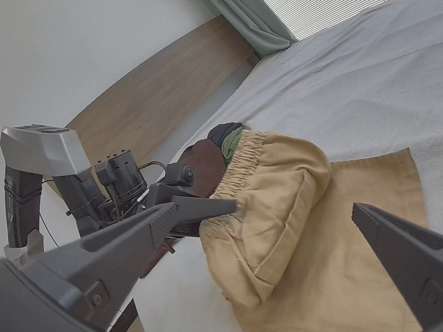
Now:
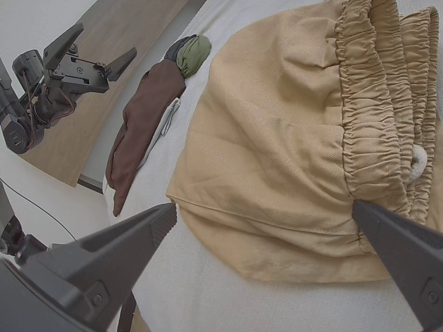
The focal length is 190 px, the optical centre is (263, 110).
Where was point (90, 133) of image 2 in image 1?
hidden
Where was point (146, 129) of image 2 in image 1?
hidden
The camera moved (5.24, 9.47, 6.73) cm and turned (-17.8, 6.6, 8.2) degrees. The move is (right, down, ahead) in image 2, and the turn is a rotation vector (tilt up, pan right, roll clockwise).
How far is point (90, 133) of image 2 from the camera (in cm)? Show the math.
Match in image 1: hidden, so can't triangulate
Depth ≈ 66.4 cm
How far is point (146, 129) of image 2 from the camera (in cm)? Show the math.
Match in image 1: hidden, so can't triangulate
Depth ≈ 39.0 cm
